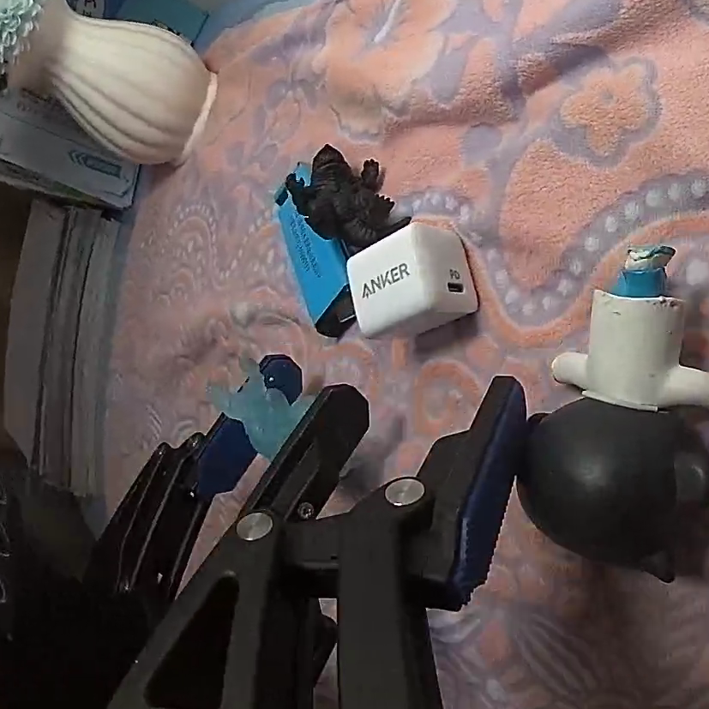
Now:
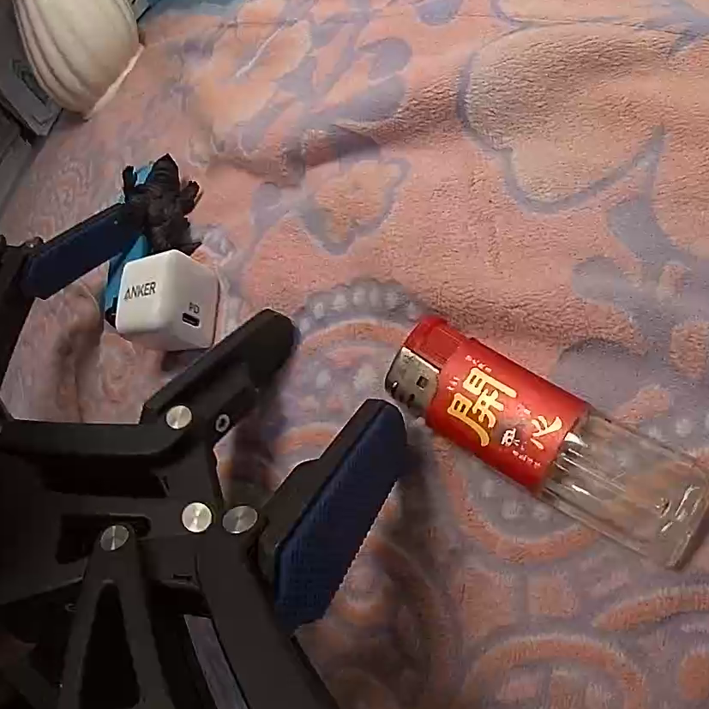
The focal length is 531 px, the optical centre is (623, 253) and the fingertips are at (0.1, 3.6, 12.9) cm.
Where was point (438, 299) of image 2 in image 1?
out of view
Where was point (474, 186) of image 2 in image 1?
out of view
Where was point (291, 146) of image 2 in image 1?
[505, 78]
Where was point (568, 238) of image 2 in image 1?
out of view
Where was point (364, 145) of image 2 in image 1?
[588, 56]
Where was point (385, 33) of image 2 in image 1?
out of view
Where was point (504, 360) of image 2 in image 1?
out of view
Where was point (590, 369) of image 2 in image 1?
out of view
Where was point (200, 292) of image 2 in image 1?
[452, 257]
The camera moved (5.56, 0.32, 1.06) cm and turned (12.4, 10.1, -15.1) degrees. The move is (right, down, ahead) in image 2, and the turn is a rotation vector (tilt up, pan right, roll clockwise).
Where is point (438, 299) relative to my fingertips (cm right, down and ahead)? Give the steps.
In image 1: out of view, so can't triangulate
Depth by eye ≈ 12.8 cm
Right of the camera ≈ -4.7 cm
Down from the camera ≈ 1.2 cm
Offset = (right, down, depth) - fingertips = (-4.7, 1.2, 12.8) - (0.1, 3.6, 12.9) = (-4.8, -2.4, -0.1) cm
Between the fingers? no
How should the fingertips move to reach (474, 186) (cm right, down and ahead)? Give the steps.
In image 1: out of view, so can't triangulate
Depth by eye ≈ 14.5 cm
Right of the camera = (x - centre x) · depth / focal length = (474 - 623) · 14.5 / 531 = -4.1 cm
Down from the camera = (y - centre y) · depth / focal length = (186 - 253) · 14.5 / 531 = -1.8 cm
Offset = (right, down, depth) - fingertips = (-4.1, -1.8, 14.5) - (0.1, 3.6, 12.9) = (-4.2, -5.4, 1.6) cm
Between the fingers? no
